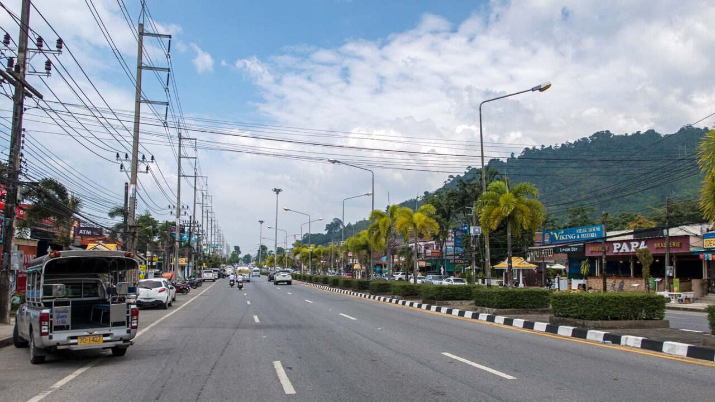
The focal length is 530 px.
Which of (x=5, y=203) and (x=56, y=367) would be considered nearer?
(x=56, y=367)

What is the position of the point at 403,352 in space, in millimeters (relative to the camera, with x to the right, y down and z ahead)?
(902, 2969, 10406)

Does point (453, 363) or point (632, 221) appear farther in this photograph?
point (632, 221)

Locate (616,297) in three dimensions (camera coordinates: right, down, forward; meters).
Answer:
(6.60, 2.47, 13.55)

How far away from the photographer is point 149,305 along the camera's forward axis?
24.8 meters

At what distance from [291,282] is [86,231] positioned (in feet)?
75.4

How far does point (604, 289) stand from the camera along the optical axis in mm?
23609

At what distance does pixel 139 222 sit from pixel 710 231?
52.5 metres

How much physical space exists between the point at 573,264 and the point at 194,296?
3484cm

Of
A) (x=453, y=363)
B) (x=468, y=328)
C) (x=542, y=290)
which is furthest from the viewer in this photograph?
(x=542, y=290)

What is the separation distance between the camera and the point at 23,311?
425 inches

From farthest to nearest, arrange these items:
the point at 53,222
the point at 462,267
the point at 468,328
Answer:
1. the point at 462,267
2. the point at 53,222
3. the point at 468,328

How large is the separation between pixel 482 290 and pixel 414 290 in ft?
29.2

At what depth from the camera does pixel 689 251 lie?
1362 inches

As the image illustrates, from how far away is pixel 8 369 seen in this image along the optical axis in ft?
30.4

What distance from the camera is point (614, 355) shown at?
33.7 ft

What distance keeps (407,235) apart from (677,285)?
19.0 meters

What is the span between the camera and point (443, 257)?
68812mm

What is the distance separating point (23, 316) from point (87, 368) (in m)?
2.67

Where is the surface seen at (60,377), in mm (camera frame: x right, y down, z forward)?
(-4752, 2821, 8508)

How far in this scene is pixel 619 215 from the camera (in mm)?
66688

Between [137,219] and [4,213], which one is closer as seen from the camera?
[4,213]

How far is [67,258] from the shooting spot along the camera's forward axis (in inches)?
396
